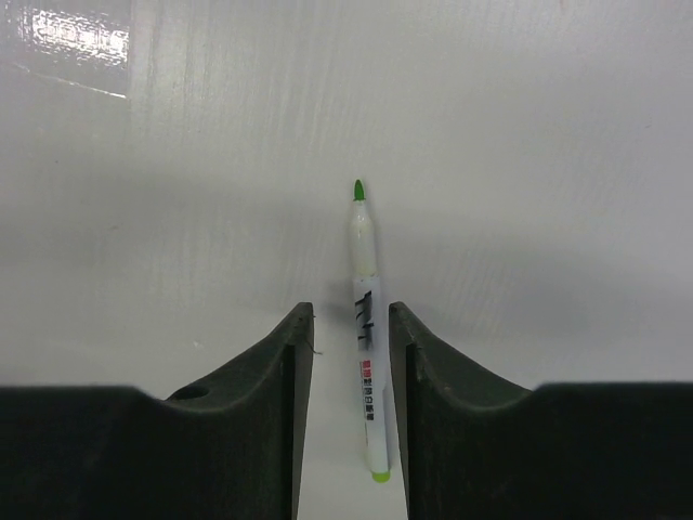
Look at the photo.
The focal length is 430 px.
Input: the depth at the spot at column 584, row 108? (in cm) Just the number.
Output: 14.2
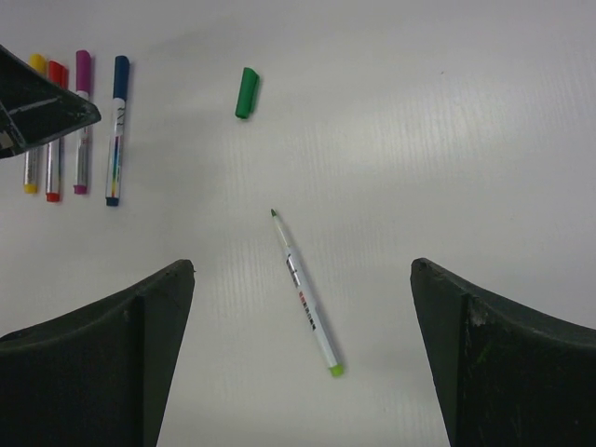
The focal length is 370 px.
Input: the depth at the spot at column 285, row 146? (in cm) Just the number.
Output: 30.1
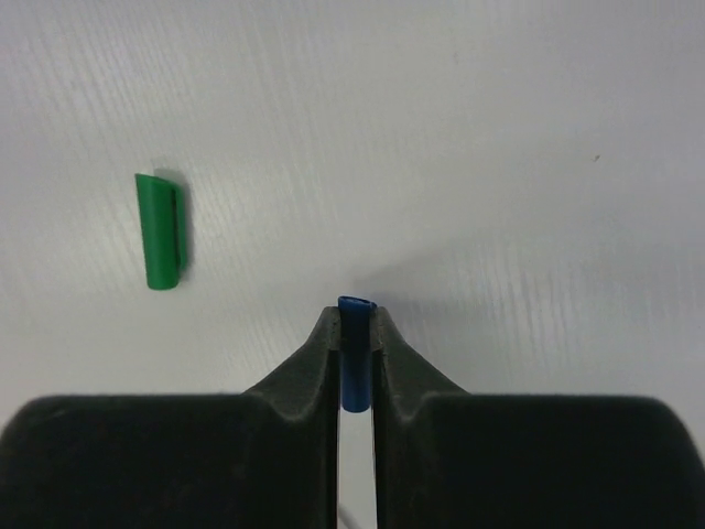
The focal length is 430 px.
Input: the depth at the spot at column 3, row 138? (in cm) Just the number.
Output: 15.5
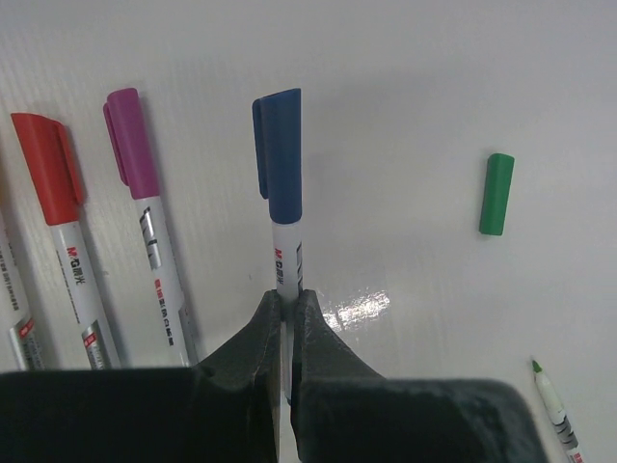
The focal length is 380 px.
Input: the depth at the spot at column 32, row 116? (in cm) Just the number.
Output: 13.3
